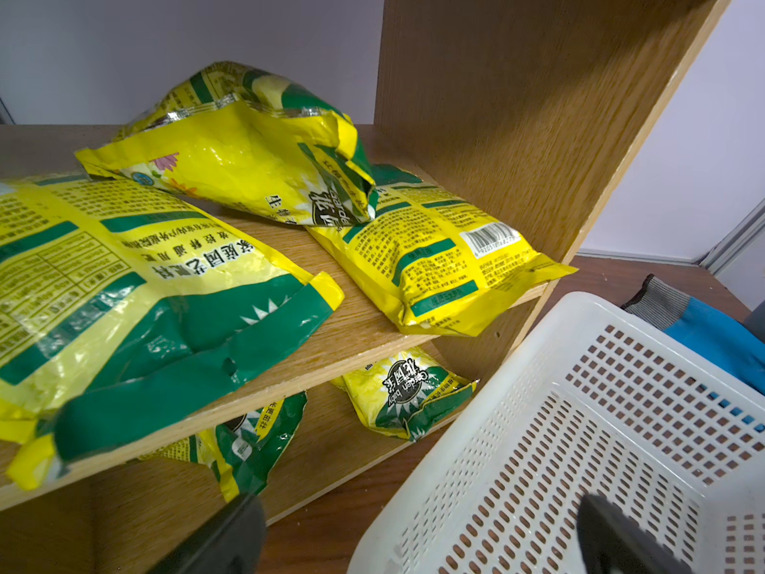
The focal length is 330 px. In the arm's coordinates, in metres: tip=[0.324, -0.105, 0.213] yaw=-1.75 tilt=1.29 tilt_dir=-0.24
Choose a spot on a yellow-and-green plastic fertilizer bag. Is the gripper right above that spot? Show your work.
Yellow-and-green plastic fertilizer bag: pixel (241, 142)
Spot straight below the gripper: (374, 568)
Error right in the image ≈ -0.090 m
Error up in the image ≈ 0.126 m
Image right, in the arm's axes = (cos(yaw), sin(yaw)) = (cos(-1.75), sin(-1.75)) = (-0.178, -0.984)
Image up, in the arm's axes = (-sin(yaw), cos(yaw)) = (0.984, -0.178)
Move = error right × image right + error up × image up = -0.090 × (-0.178, -0.984) + 0.126 × (0.984, -0.178) = (0.140, 0.066) m
Goal = tip + move = (0.324, -0.105) + (0.140, 0.066) = (0.464, -0.039) m
Distance to move = √(0.140² + 0.066²) = 0.155 m
Lined up (within 0.02 m)? 0.155 ≥ 0.02, so no
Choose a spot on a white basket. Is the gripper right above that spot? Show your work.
White basket: pixel (606, 412)
Spot straight below the gripper: (374, 568)
Error right in the image ≈ 0.252 m
Error up in the image ≈ 0.154 m
Image right, in the arm's axes = (cos(yaw), sin(yaw)) = (cos(-1.75), sin(-1.75)) = (-0.178, -0.984)
Image up, in the arm's axes = (-sin(yaw), cos(yaw)) = (0.984, -0.178)
Move = error right × image right + error up × image up = 0.252 × (-0.178, -0.984) + 0.154 × (0.984, -0.178) = (0.107, -0.275) m
Goal = tip + move = (0.324, -0.105) + (0.107, -0.275) = (0.431, -0.380) m
Distance to move = √(0.107² + (-0.275)²) = 0.295 m
Lined up (within 0.02 m)? 0.295 ≥ 0.02, so no
